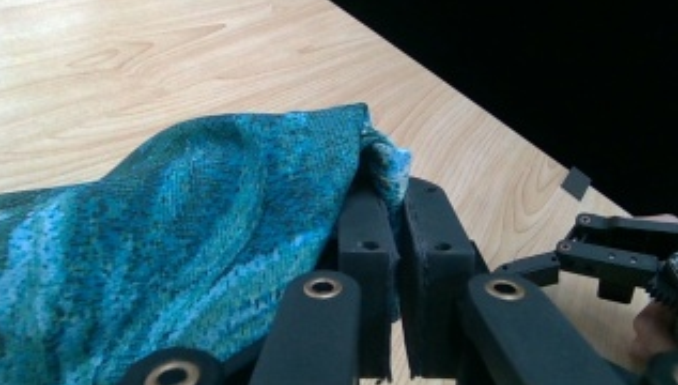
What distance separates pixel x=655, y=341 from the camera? The camera is 247 millimeters from pixel x=655, y=341.
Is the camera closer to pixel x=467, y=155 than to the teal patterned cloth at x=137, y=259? No.
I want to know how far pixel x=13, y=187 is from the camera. Close to 208 millimeters.
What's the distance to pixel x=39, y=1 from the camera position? Roughly 302 millimeters from the viewpoint.
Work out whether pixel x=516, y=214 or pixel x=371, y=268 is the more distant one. Pixel x=516, y=214, it's more distant.
